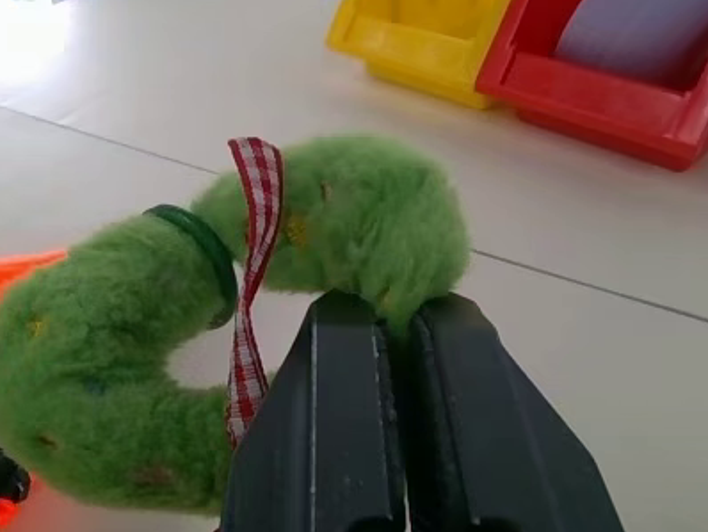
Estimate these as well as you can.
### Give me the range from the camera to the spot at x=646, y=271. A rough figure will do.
It's roughly 0.30 m from the lens.

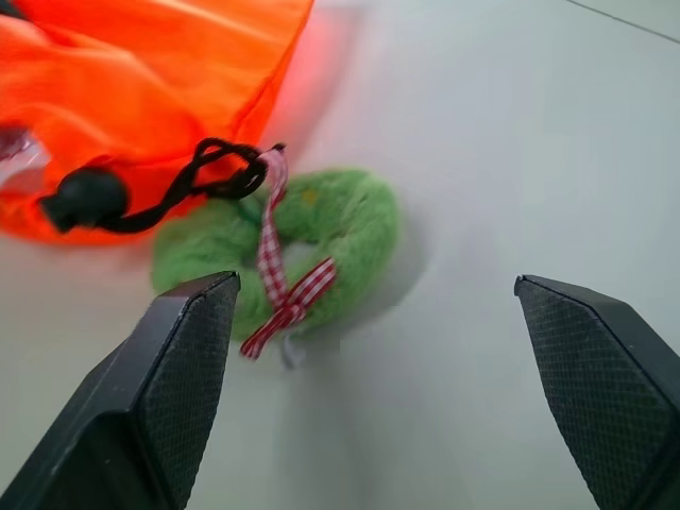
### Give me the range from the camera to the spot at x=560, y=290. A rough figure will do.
It's roughly 0.08 m from the lens.

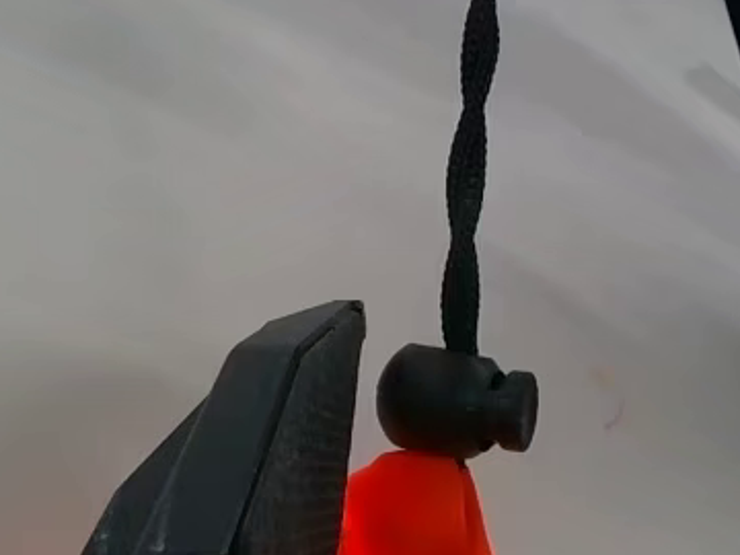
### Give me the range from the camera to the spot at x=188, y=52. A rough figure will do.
It's roughly 0.23 m from the lens.

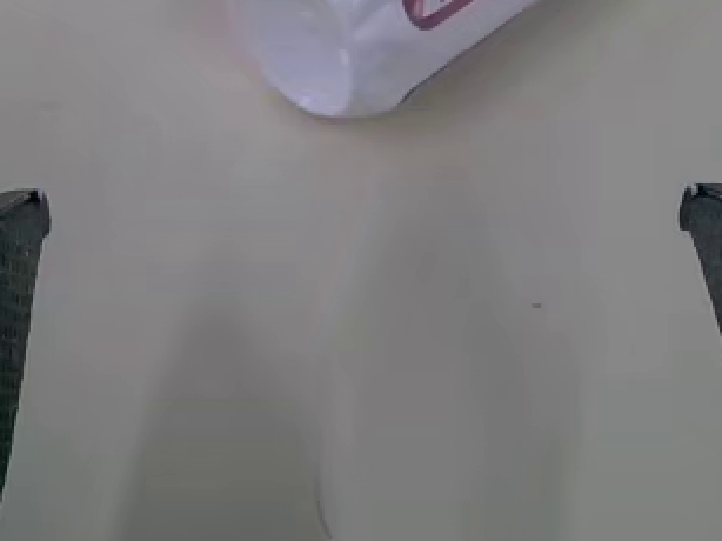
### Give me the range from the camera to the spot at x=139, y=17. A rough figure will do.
It's roughly 0.18 m from the lens.

